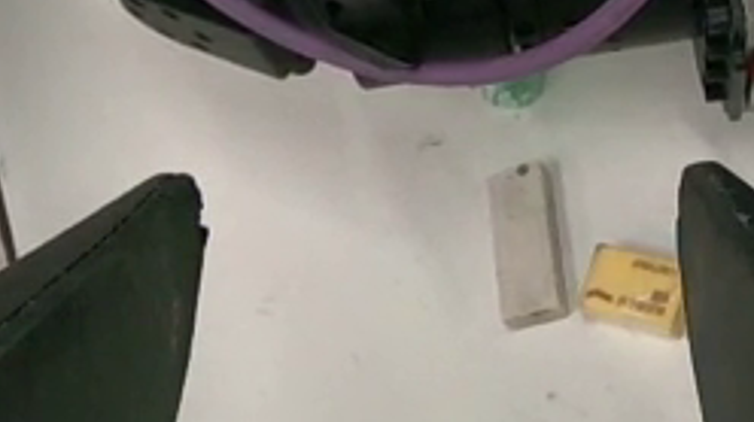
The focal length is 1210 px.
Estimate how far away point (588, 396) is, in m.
0.376
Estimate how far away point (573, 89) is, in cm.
43.4
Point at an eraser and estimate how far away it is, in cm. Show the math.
Location: (524, 217)
Edge pixels: (519, 165), (536, 322)
Apparent size = √((536 - 519)² + (322 - 165)²) = 158 px
Physical size ≈ 5.5 cm
Depth = focal length · physical size / apparent size = 1210 · 5.5 / 158 = 42.1 cm
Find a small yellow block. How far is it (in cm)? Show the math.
Location: (633, 289)
Edge pixels: (629, 324), (647, 253)
Apparent size = √((647 - 629)² + (324 - 253)²) = 73 px
Physical size ≈ 2.3 cm
Depth = focal length · physical size / apparent size = 1210 · 2.3 / 73 = 38.1 cm
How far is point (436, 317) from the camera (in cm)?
41.2
